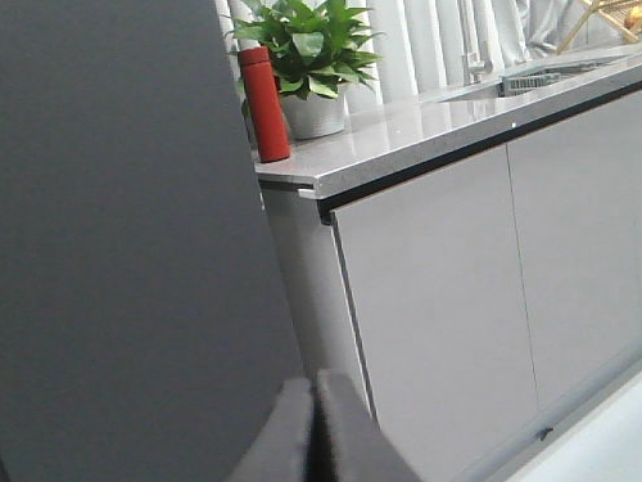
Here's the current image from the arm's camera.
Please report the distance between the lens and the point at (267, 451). ~8.5cm
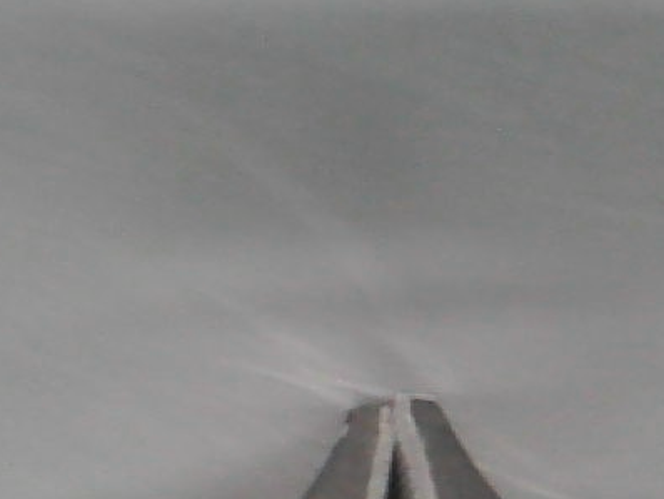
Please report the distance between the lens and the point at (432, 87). ~11.0cm
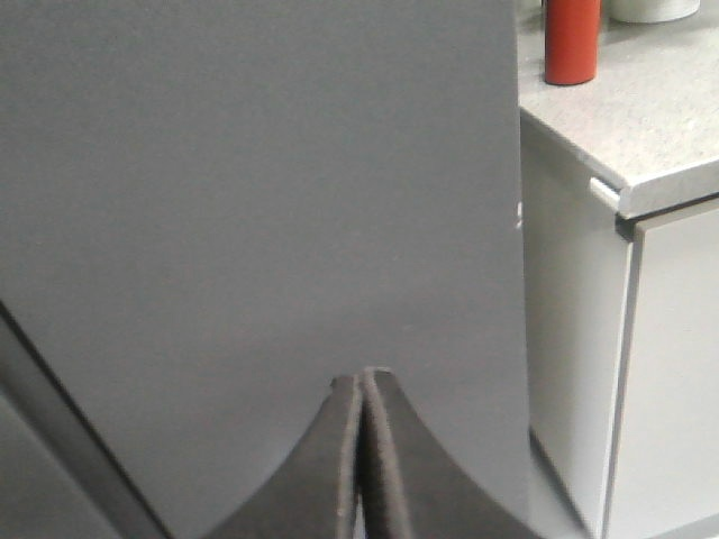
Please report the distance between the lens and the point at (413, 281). ~51.1cm
